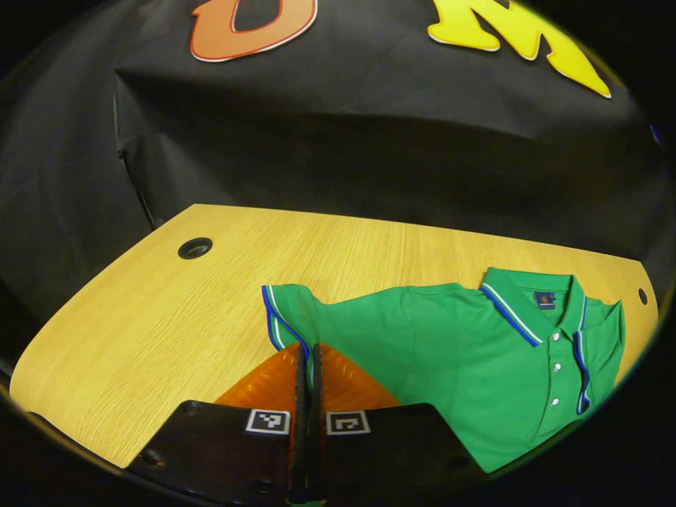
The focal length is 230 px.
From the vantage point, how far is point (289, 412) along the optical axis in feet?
0.195

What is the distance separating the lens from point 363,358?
154 millimetres

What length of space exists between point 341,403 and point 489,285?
225 millimetres

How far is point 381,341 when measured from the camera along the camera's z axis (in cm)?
16.9

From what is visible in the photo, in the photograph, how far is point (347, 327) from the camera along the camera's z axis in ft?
0.586

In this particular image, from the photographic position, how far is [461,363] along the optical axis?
0.145 m

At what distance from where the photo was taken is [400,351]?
0.527ft

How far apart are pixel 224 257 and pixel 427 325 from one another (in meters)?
0.268

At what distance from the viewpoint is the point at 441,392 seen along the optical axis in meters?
0.126

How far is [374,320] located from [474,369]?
0.106 m

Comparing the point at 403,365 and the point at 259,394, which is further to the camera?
the point at 403,365

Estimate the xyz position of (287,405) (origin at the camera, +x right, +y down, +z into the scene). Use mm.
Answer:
(-16, 64, 64)

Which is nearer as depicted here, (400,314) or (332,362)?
(332,362)

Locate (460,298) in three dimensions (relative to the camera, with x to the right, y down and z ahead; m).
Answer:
(0.128, 0.051, 0.206)

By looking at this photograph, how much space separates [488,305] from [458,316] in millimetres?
42

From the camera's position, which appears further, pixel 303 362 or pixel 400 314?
pixel 400 314

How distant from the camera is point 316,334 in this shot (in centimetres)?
16.7
